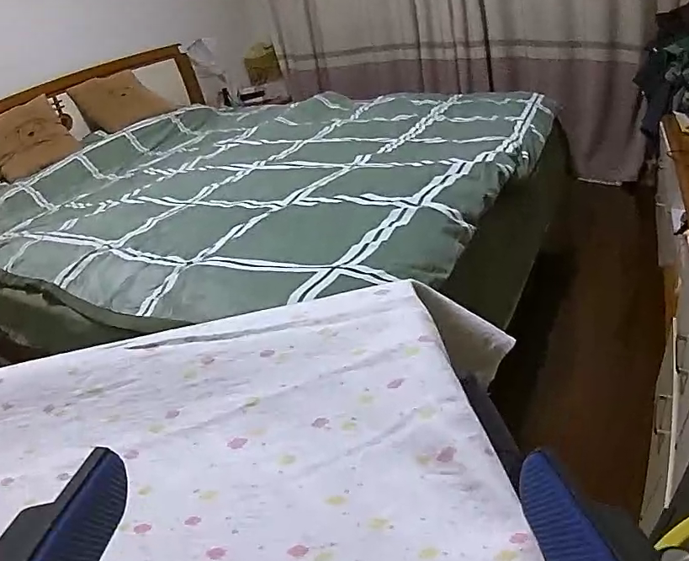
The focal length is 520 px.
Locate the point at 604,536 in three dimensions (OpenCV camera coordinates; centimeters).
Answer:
(4.7, 4.5, 7.6)

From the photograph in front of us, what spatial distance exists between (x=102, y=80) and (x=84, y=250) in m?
1.628

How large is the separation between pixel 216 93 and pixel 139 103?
774mm

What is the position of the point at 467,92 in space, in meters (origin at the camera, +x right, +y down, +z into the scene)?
(0.693, -1.061, 2.725)

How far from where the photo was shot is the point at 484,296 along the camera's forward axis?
1075 millimetres

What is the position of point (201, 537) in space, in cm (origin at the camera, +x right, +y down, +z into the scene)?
(-7.1, 12.8, 22.9)

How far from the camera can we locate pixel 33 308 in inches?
43.15

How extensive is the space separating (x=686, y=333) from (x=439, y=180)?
58.1 centimetres

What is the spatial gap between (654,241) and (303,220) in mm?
1746

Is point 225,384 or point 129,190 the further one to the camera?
point 129,190

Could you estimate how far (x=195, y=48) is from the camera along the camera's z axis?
2.843 metres

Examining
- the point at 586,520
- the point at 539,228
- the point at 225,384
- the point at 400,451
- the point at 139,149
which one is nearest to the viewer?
the point at 586,520

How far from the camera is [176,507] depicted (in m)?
0.248

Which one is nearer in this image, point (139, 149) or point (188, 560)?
point (188, 560)

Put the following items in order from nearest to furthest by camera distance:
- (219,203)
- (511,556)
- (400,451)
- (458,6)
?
1. (511,556)
2. (400,451)
3. (219,203)
4. (458,6)

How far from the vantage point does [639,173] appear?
240.8cm

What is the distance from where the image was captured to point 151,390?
1.068 ft

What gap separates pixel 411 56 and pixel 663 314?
2.005 m

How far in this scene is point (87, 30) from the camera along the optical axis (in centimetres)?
228.6

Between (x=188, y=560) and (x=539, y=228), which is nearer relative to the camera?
(x=188, y=560)

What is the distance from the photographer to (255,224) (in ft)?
3.505

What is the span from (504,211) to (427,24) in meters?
1.984

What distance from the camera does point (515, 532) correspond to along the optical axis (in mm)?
208
